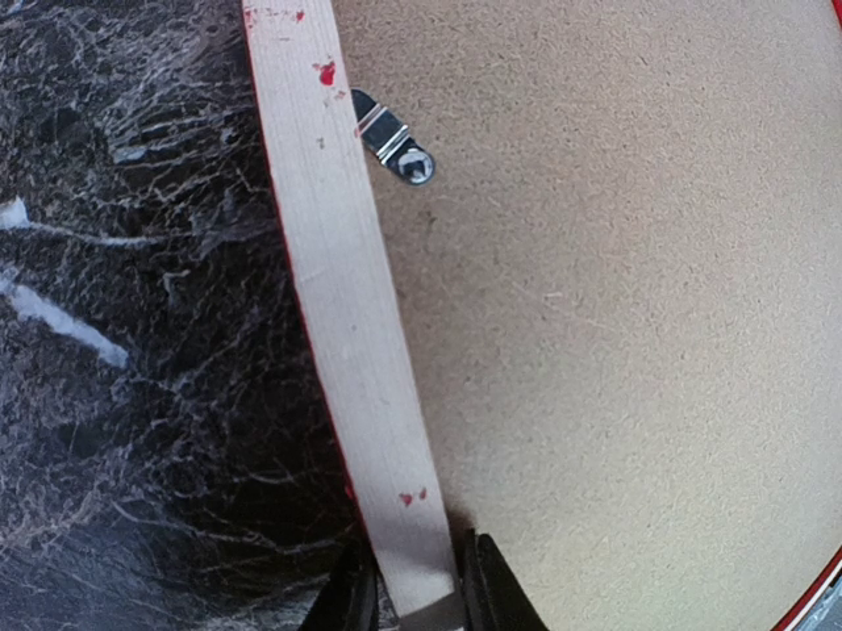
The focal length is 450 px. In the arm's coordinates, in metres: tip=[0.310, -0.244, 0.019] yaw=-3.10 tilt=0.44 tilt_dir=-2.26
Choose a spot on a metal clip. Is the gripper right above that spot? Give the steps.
Metal clip: at (384, 134)
Spot straight below the gripper: (420, 556)
Error right in the picture ~ -0.005 m
Error up in the picture ~ 0.090 m
Picture right, in the arm's axes = (cos(yaw), sin(yaw)) = (cos(-3.10), sin(-3.10)) = (-0.999, -0.042)
Picture up, in the arm's axes = (-sin(yaw), cos(yaw)) = (0.042, -0.999)
Move = error right * picture right + error up * picture up = -0.005 * (-0.999, -0.042) + 0.090 * (0.042, -0.999) = (0.009, -0.090) m
Goal = tip + move = (0.310, -0.244) + (0.009, -0.090) = (0.319, -0.334) m
Distance to move = sqrt(0.009**2 + (-0.090)**2) = 0.090 m
Lined up (within 0.02 m)? 0.090 >= 0.02, so no
